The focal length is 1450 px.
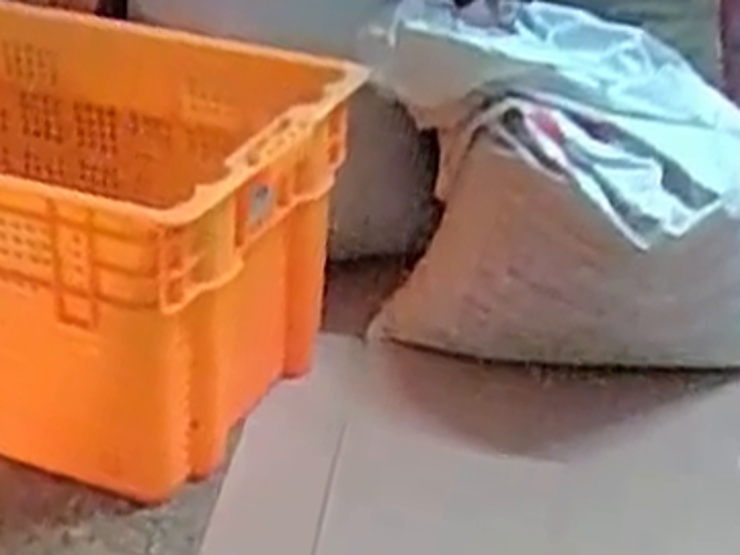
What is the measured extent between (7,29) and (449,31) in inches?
19.15

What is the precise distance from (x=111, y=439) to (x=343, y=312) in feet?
1.351

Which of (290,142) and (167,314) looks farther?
(290,142)

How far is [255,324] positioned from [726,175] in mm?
508

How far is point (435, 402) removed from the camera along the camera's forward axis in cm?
171.3

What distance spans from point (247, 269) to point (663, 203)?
431 millimetres

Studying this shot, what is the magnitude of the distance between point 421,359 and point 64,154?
1.563 ft

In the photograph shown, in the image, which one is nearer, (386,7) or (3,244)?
(3,244)

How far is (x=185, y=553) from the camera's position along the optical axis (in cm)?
129.5

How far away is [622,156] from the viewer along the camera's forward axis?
151.2cm

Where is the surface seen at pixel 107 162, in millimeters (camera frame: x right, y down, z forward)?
(-296, -130, 1623)

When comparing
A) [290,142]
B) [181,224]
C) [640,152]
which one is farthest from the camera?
[640,152]

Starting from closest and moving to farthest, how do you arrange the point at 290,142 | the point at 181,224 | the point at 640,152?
the point at 181,224 → the point at 290,142 → the point at 640,152

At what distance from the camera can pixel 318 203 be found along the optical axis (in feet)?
4.878

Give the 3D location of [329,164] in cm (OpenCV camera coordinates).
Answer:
(-4.2, -11.4, 146.4)

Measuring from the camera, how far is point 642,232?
1476mm

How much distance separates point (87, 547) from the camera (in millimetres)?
1291

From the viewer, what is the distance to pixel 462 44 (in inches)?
61.69

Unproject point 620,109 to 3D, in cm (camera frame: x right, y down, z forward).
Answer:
(26.3, -17.8, 155.9)

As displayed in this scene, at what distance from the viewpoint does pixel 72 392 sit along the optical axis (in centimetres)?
132.4

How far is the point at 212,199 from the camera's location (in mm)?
1235

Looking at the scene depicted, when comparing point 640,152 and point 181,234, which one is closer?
point 181,234
